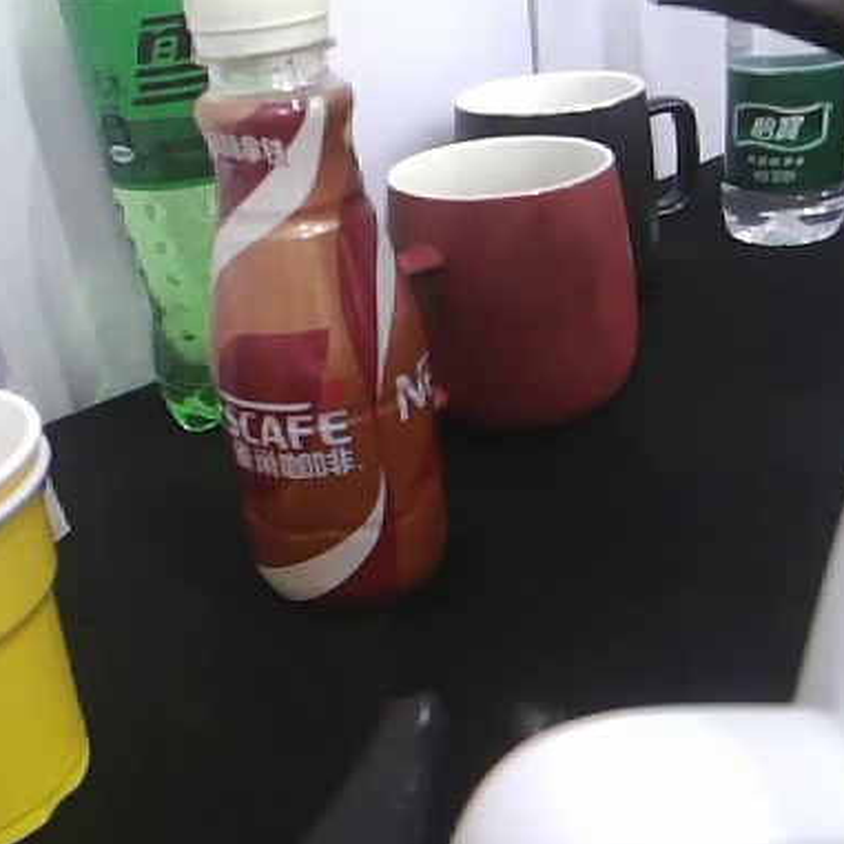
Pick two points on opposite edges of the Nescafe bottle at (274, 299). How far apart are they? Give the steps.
True span ≈ 4.2 cm
Edges: (213, 311), (380, 279)
Apparent span = √((380 − 213)² + (311 − 279)²) = 170 px
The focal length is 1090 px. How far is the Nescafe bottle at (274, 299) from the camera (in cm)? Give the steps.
Distance from the camera = focal length × true span / apparent span = 1090 × 4.2 / 170 = 26.9 cm
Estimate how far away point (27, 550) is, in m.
0.21
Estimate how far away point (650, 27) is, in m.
0.61
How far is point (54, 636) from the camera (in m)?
0.23
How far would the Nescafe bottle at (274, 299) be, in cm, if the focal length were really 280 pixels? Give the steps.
Distance from the camera = focal length × true span / apparent span = 280 × 4.2 / 170 = 6.9 cm
